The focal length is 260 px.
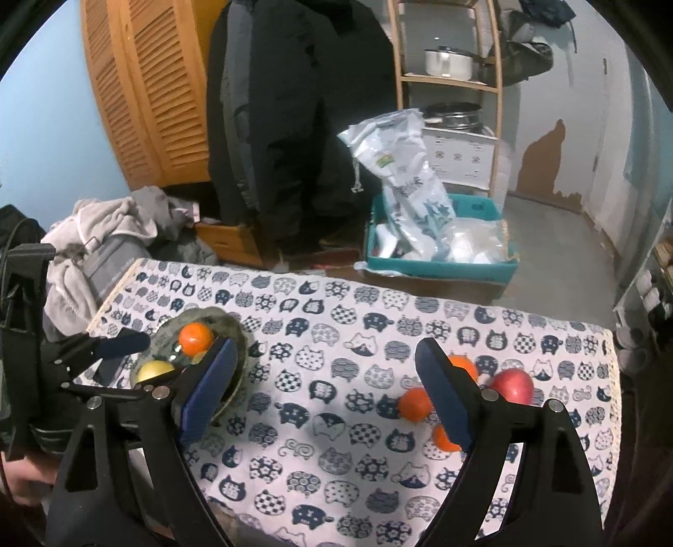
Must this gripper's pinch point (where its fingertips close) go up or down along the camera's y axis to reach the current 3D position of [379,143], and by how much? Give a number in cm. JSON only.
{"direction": "up", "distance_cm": 30.8}

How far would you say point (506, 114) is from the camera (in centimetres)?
68.2

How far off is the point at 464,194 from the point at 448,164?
0.352 ft

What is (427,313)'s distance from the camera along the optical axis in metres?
0.387

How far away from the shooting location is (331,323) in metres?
0.401

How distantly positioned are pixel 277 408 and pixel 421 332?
0.788 ft

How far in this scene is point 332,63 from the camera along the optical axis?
17.81 inches

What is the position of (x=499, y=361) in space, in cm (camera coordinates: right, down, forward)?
(26.9, 13.8, 31.9)

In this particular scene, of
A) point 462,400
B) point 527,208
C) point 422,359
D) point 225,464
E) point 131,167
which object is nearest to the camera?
point 462,400

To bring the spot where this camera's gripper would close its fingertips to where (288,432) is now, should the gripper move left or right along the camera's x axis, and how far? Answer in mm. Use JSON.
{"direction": "left", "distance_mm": 48}

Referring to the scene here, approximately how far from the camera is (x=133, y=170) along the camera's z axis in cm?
90.6

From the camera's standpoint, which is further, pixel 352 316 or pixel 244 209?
pixel 244 209

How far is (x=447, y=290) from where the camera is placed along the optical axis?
0.534 m

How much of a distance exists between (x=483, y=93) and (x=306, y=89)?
0.671m

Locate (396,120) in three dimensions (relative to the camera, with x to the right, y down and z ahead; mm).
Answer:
(163, -348, 505)

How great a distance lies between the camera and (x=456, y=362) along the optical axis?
0.956ft

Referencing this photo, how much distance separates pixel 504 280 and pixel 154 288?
0.836 m

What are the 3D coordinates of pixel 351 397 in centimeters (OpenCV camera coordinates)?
(3.6, 17.1, 32.6)

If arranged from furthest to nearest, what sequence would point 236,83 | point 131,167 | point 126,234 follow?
point 131,167, point 126,234, point 236,83

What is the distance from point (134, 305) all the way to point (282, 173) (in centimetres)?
49.1

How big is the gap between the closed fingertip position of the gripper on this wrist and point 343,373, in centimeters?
24.7

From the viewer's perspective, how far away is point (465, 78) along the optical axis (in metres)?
0.502

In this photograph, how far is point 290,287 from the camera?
0.476m

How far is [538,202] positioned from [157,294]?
1965 millimetres

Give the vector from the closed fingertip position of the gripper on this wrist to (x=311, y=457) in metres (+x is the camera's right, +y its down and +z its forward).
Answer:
(-0.019, 0.197, 0.139)

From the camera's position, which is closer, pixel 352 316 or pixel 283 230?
pixel 352 316

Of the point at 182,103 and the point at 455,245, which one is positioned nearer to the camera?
the point at 455,245
